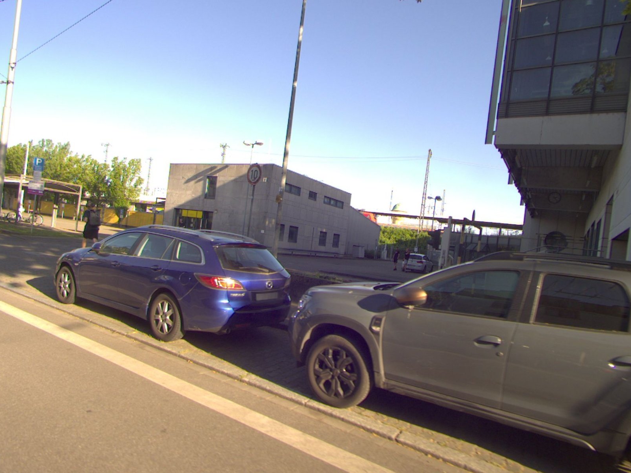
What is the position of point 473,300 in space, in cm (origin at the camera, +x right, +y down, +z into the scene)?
(154, 61, 378)

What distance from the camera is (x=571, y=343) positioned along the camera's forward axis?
2.85 meters

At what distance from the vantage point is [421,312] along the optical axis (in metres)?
3.42

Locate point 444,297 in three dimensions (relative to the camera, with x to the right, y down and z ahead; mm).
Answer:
(1168, 533, 3484)

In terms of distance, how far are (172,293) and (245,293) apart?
1.02 m

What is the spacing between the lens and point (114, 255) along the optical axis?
6067mm

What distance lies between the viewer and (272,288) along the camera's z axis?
5.41 metres

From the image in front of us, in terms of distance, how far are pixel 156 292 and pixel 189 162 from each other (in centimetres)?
3300

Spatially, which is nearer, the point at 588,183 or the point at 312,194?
the point at 588,183

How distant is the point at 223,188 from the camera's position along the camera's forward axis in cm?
3290

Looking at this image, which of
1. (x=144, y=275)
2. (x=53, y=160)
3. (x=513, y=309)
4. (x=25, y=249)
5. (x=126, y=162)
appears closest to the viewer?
(x=513, y=309)

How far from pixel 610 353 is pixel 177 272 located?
15.2 ft

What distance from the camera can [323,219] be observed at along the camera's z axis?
37080 millimetres

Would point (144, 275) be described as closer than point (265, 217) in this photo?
Yes

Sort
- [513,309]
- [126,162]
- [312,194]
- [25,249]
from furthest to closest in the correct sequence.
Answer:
[126,162]
[312,194]
[25,249]
[513,309]

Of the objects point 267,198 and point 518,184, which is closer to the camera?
point 518,184

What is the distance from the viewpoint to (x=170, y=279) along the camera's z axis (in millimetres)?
5159

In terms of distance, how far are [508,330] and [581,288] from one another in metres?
0.64

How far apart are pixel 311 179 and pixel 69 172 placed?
33.8 metres

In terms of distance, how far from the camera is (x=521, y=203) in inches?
1101

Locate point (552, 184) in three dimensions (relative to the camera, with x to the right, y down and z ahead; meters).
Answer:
(12.28, -2.59, 20.04)

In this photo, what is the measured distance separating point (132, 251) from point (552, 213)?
112 feet

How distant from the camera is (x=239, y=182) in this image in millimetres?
31989
